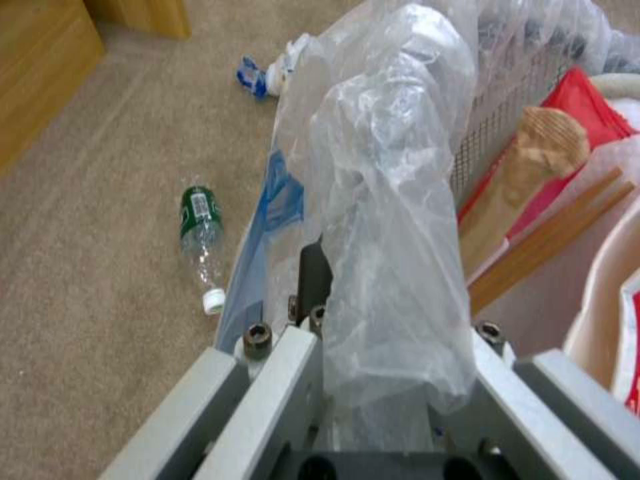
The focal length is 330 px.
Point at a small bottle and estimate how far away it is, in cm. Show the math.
Location: (200, 234)
Edges: (182, 251), (222, 250)
Size in pixels = sqrt((222 - 182)^2 + (251 - 250)^2) = 40 px
Physical size: about 5.4 cm
Distance from the camera = focal length * physical size / size in pixels = 330 * 5.4 / 40 = 44.6 cm
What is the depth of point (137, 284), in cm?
46.9
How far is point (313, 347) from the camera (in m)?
0.09
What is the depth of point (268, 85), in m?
0.61
